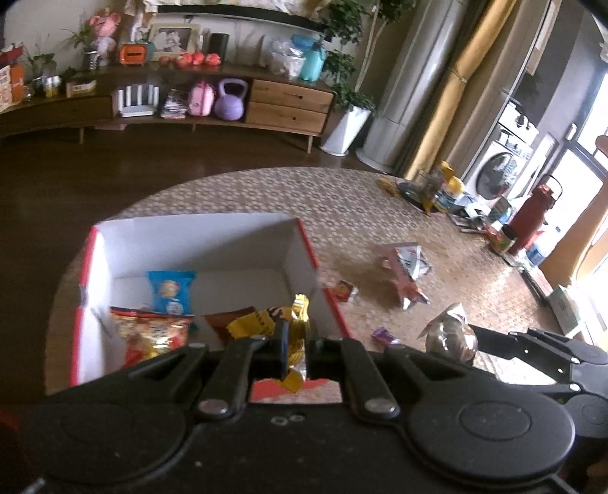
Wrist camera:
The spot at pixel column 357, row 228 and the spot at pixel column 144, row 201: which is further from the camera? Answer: the spot at pixel column 357, row 228
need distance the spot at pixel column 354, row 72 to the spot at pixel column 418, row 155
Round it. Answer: 0.7 meters
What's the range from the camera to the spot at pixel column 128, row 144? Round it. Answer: 1.4 meters
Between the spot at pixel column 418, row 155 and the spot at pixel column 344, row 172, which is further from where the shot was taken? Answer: the spot at pixel column 418, row 155
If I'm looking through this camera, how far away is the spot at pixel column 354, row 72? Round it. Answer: 1.5 meters
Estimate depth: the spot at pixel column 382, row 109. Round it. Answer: 1.7 meters
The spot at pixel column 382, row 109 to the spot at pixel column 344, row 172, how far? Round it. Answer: 1.3 meters
